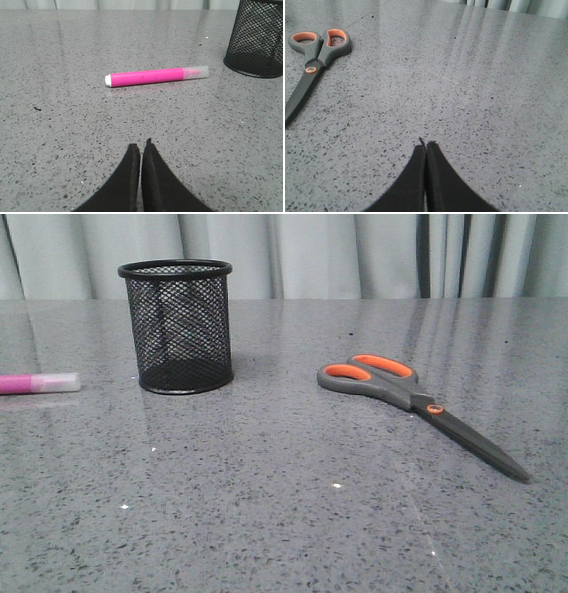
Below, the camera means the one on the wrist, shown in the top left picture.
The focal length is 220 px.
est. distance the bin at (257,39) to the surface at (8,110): 287 mm.
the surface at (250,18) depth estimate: 258 mm.
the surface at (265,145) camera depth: 191 mm.
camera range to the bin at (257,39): 263 mm.
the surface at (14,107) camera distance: 224 mm.
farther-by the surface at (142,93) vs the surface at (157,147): 69 mm.
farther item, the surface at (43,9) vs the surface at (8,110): The surface at (43,9).
